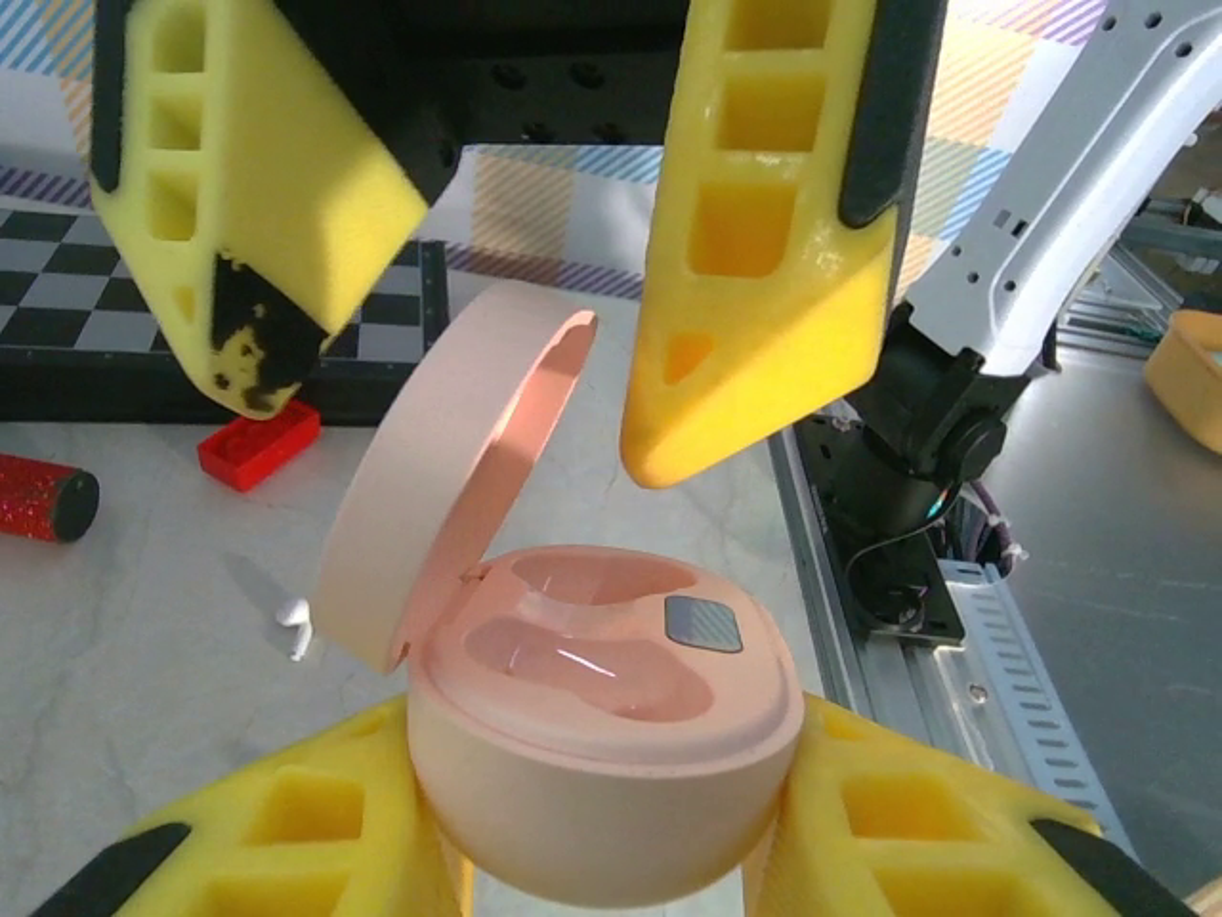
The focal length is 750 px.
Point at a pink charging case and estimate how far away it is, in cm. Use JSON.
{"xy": [602, 746], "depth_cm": 5.8}
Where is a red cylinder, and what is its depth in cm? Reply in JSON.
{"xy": [39, 501], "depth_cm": 36.0}
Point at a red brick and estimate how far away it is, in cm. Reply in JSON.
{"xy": [258, 440], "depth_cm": 43.4}
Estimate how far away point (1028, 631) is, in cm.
46.1
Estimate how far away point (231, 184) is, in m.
0.10
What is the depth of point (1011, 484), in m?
0.57
